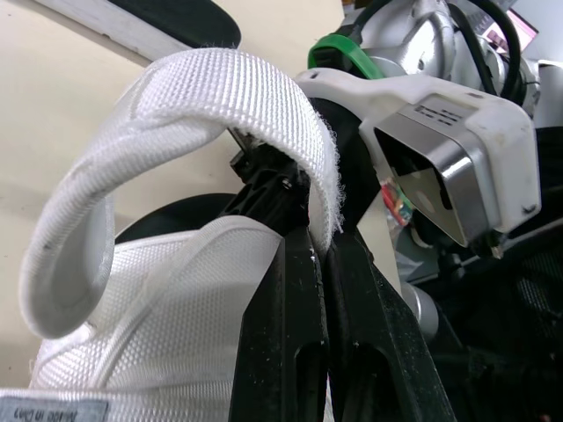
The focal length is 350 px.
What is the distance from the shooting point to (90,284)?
0.09m

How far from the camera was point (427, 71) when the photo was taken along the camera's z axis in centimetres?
15.9

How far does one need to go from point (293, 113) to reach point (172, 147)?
0.03 meters

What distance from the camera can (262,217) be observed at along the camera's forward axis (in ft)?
0.41

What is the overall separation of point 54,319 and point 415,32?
0.17m

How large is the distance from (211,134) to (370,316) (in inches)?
1.76

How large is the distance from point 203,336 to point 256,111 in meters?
0.06

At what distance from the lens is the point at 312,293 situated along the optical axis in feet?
0.21

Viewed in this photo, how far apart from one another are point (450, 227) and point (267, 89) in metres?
0.07

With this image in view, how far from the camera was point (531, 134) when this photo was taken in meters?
0.09

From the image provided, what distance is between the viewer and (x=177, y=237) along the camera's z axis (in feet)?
0.35

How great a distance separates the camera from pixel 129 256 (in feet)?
0.33

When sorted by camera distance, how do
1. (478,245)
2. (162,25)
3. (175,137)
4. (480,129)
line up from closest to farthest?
1. (175,137)
2. (480,129)
3. (478,245)
4. (162,25)

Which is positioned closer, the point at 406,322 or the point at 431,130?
the point at 406,322

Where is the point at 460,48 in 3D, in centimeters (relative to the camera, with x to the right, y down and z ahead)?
(8.9, -8.0, 17.0)

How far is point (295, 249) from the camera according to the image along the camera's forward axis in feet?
0.27

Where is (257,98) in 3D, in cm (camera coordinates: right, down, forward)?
(-0.5, -2.2, 6.9)

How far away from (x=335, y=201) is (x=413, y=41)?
10.8 cm

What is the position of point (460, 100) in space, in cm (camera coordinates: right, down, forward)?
(5.2, -3.2, 10.0)

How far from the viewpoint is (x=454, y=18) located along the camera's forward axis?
16.5 centimetres

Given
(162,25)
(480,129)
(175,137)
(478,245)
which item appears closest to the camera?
(175,137)

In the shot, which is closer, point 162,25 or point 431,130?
point 431,130

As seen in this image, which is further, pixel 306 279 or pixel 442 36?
pixel 442 36
